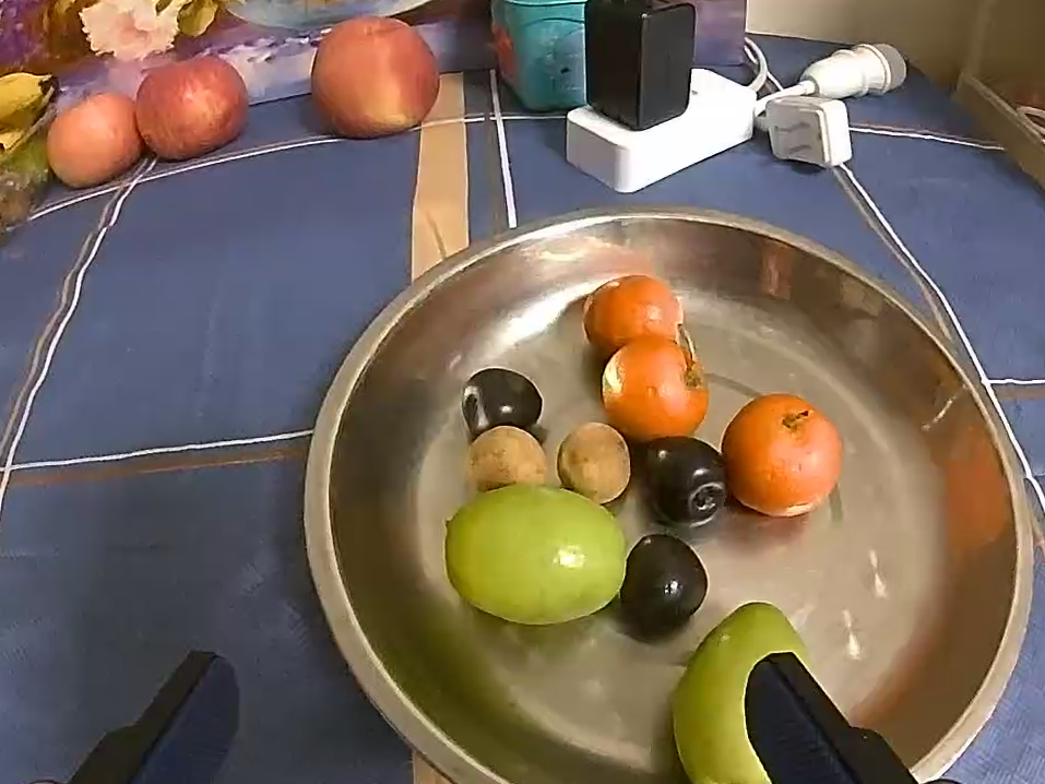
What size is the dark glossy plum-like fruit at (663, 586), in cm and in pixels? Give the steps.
Physical size ≈ 2.9 cm
Edge pixels: (654, 635), (674, 536)
Size in pixels = √((674 − 654)² + (635 − 536)²) = 101 px
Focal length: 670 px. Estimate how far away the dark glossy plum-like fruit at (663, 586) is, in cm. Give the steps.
Distance from the camera = focal length × physical size ÷ size in pixels = 670 × 2.9 ÷ 101 = 19.2 cm
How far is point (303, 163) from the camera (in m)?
0.35
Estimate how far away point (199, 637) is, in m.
0.20
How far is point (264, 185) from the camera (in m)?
0.34
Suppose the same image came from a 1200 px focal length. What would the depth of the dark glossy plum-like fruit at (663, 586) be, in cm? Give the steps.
Distance from the camera = focal length × physical size ÷ size in pixels = 1200 × 2.9 ÷ 101 = 34.5 cm
